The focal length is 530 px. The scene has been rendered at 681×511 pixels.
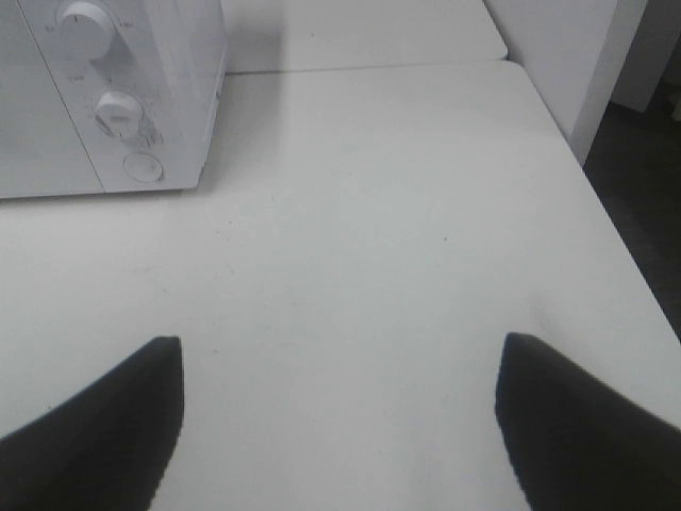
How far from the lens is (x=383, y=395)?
1.285ft

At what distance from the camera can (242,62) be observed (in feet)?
2.431

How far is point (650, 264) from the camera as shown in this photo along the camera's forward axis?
1.504 metres

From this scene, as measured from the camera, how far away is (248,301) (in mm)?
455

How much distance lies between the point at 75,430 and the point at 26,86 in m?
0.458

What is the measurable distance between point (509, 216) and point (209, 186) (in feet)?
1.008

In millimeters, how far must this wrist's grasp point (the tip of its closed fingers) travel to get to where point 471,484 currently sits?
275

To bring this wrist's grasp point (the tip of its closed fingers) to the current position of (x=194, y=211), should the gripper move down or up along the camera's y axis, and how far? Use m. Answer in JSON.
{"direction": "up", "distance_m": 0.054}

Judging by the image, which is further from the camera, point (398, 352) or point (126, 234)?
point (126, 234)

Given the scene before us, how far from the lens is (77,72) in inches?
17.31

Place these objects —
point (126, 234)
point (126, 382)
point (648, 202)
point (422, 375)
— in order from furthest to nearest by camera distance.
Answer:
1. point (648, 202)
2. point (126, 234)
3. point (422, 375)
4. point (126, 382)

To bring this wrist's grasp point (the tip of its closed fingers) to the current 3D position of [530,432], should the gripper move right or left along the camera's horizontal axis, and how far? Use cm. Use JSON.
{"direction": "right", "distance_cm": 3.7}

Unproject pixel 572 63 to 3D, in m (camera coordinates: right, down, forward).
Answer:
(0.250, -0.184, 0.576)

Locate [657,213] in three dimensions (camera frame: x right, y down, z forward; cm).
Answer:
(97.1, -6.4, 164.6)

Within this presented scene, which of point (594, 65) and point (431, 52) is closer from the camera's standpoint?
point (594, 65)

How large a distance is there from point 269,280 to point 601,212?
1.068ft

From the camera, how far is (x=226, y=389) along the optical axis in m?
0.400

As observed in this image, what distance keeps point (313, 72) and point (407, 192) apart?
266 mm

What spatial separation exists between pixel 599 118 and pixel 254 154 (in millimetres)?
377

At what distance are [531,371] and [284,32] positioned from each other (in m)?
0.779

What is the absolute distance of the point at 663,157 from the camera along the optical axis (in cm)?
183.3

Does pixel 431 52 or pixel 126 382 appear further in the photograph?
pixel 431 52

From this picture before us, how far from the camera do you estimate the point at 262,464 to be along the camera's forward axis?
0.361 metres

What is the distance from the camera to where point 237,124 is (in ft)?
2.098

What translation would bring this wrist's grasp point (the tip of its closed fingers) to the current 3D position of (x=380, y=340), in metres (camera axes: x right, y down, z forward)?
(0.032, 0.053, 0.303)

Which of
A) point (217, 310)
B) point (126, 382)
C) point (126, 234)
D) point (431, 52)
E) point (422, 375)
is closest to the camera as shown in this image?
point (126, 382)

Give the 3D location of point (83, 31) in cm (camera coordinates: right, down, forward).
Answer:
(-19.1, -15.1, 39.9)
